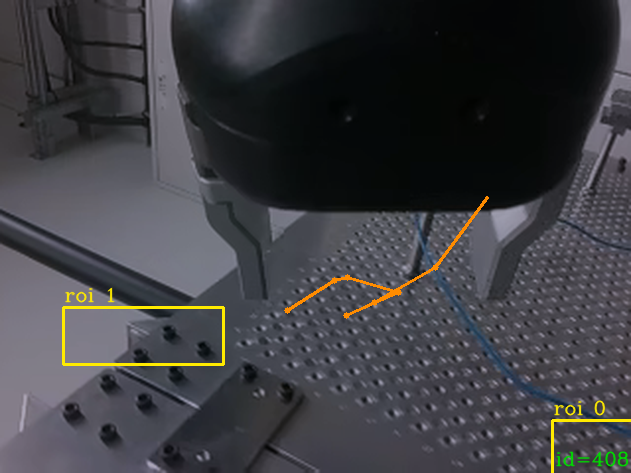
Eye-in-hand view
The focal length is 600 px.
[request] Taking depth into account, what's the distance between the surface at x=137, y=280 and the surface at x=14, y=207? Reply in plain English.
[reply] The direct distance between the surface at x=137, y=280 and the surface at x=14, y=207 works out to 1.482 meters.
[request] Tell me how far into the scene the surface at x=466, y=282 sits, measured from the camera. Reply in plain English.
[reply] The distance between the camera and the surface at x=466, y=282 comes out to 0.546 meters.
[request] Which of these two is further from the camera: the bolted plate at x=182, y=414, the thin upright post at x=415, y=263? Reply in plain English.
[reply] Comparing the thin upright post at x=415, y=263 and the bolted plate at x=182, y=414, the more distant object is the thin upright post.
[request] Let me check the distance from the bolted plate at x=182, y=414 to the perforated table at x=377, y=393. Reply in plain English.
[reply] The segment joining the bolted plate at x=182, y=414 and the perforated table at x=377, y=393 has a length of 0.132 meters.
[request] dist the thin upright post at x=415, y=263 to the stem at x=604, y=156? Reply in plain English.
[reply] Measured point to point, the thin upright post at x=415, y=263 and the stem at x=604, y=156 are 0.349 meters apart.
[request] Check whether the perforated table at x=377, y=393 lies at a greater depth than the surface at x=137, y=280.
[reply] No.
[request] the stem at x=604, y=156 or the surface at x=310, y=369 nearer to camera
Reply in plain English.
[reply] Out of the stem at x=604, y=156 and the surface at x=310, y=369, closest to the camera is the surface at x=310, y=369.
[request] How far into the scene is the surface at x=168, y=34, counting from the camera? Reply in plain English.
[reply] The surface at x=168, y=34 sits 1.737 meters from the camera.
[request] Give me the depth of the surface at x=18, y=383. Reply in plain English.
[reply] Relative to the camera, the surface at x=18, y=383 sits at a depth of 1.281 meters.
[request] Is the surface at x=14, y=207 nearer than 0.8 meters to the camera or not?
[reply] No.
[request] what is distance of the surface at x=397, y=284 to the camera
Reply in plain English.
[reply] Relative to the camera, the surface at x=397, y=284 sits at a depth of 0.530 meters.
